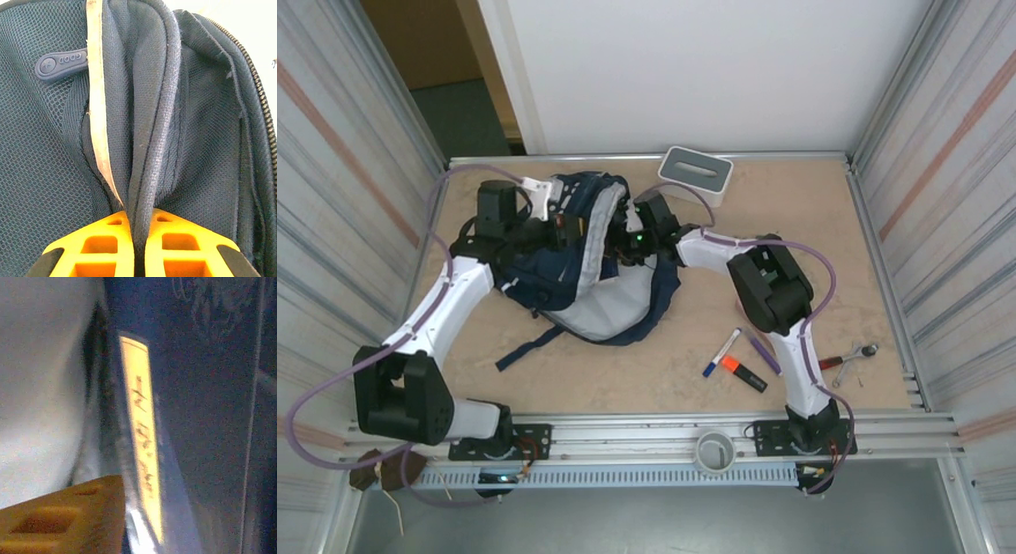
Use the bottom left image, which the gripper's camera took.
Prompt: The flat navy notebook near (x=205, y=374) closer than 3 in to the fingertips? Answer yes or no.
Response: yes

